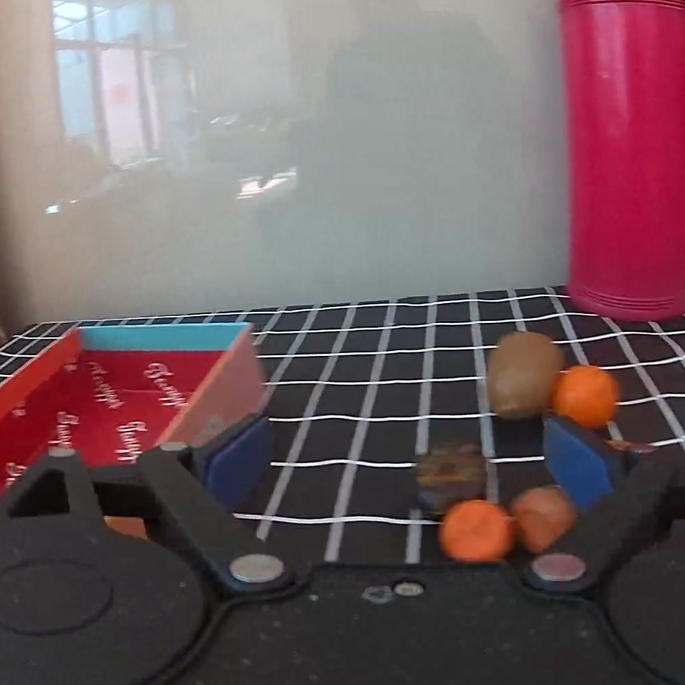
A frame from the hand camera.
- Pick the item nearer the photo's right edge: the orange located at <584, 393> or the dark wrinkled fruit located at <450, 477>?
- The orange
- If you spun the picture half a turn, which of the dark wrinkled fruit located at <450, 477> or the brown fruit located at <526, 362> would sit higher in the frame?
- The dark wrinkled fruit
- Treated as a south-up map, would the brown fruit located at <526, 362> lie to the north of the dark wrinkled fruit located at <450, 477>?
- No
- To avoid crossing, the arm entering from the image's right edge should take which object, the orange located at <584, 393> or the dark wrinkled fruit located at <450, 477>?
- The orange
